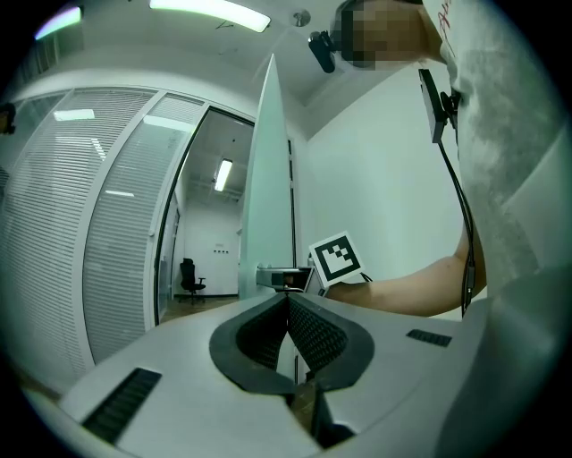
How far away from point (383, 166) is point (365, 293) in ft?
2.96

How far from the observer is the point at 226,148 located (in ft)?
8.76

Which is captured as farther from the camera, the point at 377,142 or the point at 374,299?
the point at 377,142

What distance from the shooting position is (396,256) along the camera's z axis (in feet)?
2.05

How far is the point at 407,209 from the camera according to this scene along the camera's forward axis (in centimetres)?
60.4

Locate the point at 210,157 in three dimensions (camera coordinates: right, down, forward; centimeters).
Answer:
(-179.9, -168.5, 279.3)

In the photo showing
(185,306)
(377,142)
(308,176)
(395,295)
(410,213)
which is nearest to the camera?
(395,295)

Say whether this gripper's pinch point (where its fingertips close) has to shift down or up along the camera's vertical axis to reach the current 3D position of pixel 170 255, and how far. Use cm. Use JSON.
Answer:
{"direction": "down", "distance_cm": 59.0}

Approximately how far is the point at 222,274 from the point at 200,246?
1.01 meters

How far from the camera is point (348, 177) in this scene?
94.9 cm

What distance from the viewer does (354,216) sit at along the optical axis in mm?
876

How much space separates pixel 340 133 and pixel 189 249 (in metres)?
4.14

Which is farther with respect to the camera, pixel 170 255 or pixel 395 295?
pixel 170 255

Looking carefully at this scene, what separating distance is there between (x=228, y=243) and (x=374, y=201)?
4.00 meters

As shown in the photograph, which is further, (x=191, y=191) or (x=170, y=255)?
(x=191, y=191)

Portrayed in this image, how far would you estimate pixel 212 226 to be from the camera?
377.8cm

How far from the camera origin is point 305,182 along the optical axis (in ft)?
3.94

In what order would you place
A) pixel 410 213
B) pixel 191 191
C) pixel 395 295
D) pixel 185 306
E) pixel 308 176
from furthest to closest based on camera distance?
1. pixel 191 191
2. pixel 185 306
3. pixel 308 176
4. pixel 410 213
5. pixel 395 295

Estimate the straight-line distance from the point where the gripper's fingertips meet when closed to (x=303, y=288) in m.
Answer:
0.10

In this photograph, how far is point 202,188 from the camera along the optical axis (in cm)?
361.0

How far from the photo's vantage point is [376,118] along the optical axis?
75.4cm

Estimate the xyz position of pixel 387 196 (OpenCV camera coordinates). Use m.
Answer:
(0.624, -0.194, 0.703)

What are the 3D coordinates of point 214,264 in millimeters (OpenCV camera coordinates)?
(-2058, 1051, 3567)

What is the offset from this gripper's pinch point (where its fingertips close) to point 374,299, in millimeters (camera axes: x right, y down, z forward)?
(130, 58, 64)

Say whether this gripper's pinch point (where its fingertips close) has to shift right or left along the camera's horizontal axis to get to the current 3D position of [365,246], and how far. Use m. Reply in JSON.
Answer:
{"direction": "right", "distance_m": 0.500}

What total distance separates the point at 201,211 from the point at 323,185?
12.507 ft

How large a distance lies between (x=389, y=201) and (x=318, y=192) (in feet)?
2.02
